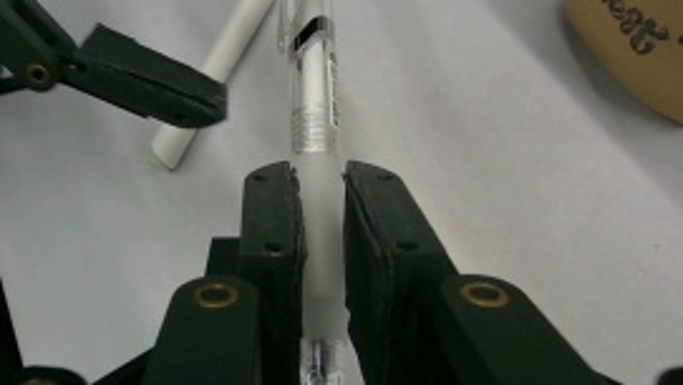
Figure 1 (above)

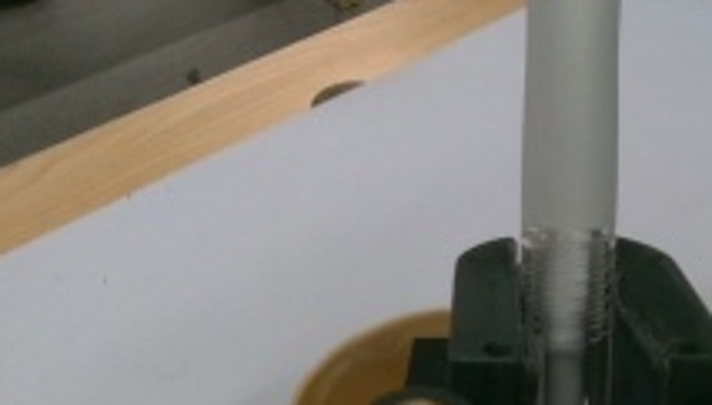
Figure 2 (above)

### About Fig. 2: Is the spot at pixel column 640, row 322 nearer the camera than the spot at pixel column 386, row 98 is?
Yes

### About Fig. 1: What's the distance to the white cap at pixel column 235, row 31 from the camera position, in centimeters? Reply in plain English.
The depth is 21.4 cm.

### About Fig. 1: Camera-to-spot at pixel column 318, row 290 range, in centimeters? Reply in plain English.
8.9 cm or so.

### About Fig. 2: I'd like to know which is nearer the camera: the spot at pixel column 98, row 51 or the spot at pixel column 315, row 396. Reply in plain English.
Pretty sure it's the spot at pixel column 315, row 396.

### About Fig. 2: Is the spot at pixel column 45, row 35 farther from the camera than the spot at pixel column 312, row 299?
Yes

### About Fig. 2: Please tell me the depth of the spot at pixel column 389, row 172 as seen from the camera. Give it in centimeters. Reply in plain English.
Around 39.5 cm.

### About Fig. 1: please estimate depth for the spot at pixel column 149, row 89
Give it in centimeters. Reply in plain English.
13.2 cm, roughly.

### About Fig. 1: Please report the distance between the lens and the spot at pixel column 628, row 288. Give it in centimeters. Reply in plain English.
Somewhere near 17.9 cm.

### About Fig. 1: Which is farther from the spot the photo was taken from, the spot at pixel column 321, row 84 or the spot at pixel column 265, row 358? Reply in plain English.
The spot at pixel column 321, row 84 sits farther back.

